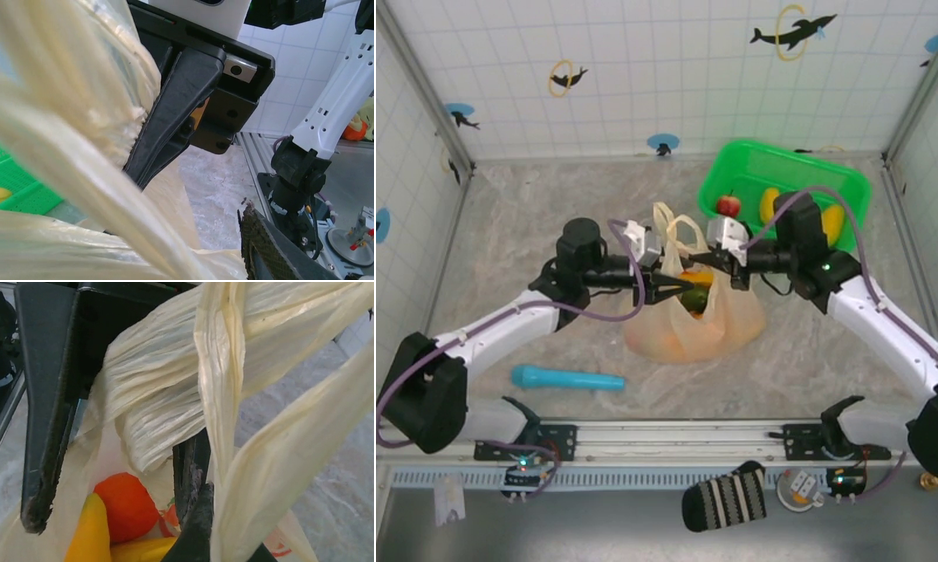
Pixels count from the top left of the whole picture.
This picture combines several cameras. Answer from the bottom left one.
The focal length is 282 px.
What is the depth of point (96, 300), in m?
0.10
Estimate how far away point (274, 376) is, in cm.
9.5
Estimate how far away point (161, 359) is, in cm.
9.4
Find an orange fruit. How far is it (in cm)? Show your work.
Pixel: (123, 507)
Edges: (116, 474), (138, 537)
Size in the image = √((138 - 116)² + (537 - 474)²) = 67 px
Physical size ≈ 7.8 cm
Depth = focal length · physical size / size in the image = 282 · 7.8 / 67 = 32.8 cm
